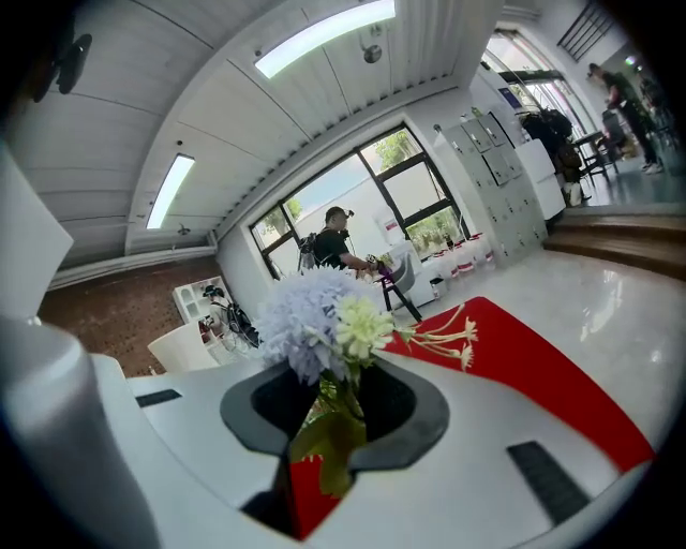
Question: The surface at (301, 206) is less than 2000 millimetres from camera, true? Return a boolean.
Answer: false

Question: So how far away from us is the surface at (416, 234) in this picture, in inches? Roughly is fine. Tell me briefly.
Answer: The depth of the surface at (416, 234) is 99 inches.

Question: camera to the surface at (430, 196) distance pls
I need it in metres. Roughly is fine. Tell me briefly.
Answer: From the viewpoint of this photo, the surface at (430, 196) is 2.31 metres away.

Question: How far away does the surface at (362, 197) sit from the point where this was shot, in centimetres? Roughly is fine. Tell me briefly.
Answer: From the lens, the surface at (362, 197) is about 259 centimetres away.

